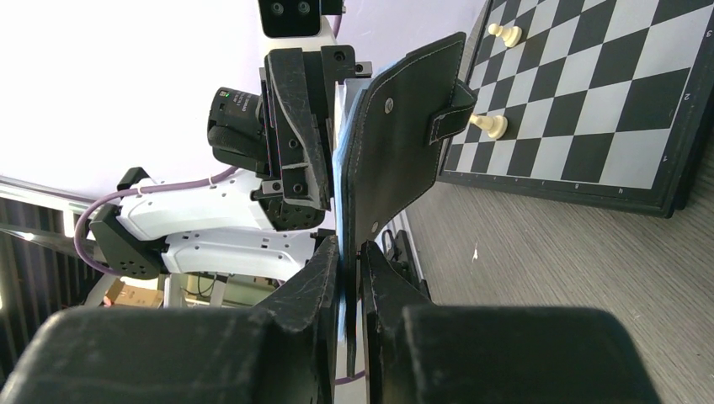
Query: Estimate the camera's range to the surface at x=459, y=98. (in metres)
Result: The surface at x=459, y=98 sits about 0.166 m away.
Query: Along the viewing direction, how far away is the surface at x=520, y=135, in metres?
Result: I'd say 0.338 m.
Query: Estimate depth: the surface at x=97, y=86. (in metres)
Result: I'd estimate 0.657 m.
